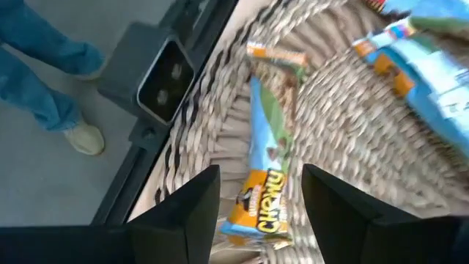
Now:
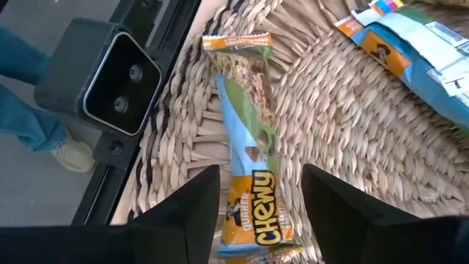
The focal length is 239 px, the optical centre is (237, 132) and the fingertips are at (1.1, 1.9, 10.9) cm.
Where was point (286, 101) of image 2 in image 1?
[302, 108]
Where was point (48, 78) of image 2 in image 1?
[109, 72]
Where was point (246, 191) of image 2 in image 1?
[259, 184]
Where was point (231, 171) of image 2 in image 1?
[249, 164]
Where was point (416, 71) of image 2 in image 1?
[419, 93]
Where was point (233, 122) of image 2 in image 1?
[260, 125]
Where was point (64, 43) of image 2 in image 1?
[123, 44]
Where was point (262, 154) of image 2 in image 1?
[280, 156]
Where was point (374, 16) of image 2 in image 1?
[387, 40]
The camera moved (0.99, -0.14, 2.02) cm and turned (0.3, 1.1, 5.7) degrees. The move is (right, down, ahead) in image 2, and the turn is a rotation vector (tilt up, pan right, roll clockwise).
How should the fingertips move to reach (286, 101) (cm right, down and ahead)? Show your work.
Same point in image 1: (302, 108)
Lens distortion: small
With the camera's turn undone = (302, 108) rotated by (-0.3, -1.1, -5.7) degrees = (294, 103)
Shift in x = 294 - 286 = 8 px, too small to triangulate
Depth by eye ≈ 14.3 cm
Right of the camera = (x - centre x) × depth / focal length = (286 - 237) × 14.3 / 239 = 2.9 cm
Down from the camera = (y - centre y) × depth / focal length = (101 - 132) × 14.3 / 239 = -1.9 cm
Offset = (right, down, depth) - fingertips = (2.9, -1.9, 14.3) - (1.1, 1.9, 10.9) = (1.8, -3.8, 3.4) cm
Would the fingertips close on that exact spot? no
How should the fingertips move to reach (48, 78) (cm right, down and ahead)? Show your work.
Same point in image 1: (109, 72)
Lens distortion: small
With the camera's turn undone = (109, 72) rotated by (-0.3, -1.1, -5.7) degrees = (98, 86)
Shift in x = 98 - 48 = 50 px
Pixels from centre = 98 - 237 = -139 px
Depth = (focal length × move right - pixels from centre × move ahead) / shift = (239 × 0.99 - (-139) × 2.02) / 50 = (236.61 - (-280.78)) / 50 = 517.39 / 50 = 10.3 cm
Right of the camera = (x - centre x) × depth / focal length = (48 - 237) × 10.3 / 239 = -8.1 cm
Down from the camera = (y - centre y) × depth / focal length = (78 - 132) × 10.3 / 239 = -2.3 cm
Offset = (right, down, depth) - fingertips = (-8.1, -2.3, 10.3) - (1.1, 1.9, 10.9) = (-9.2, -4.2, -0.6) cm
Would the fingertips close on that exact spot? no
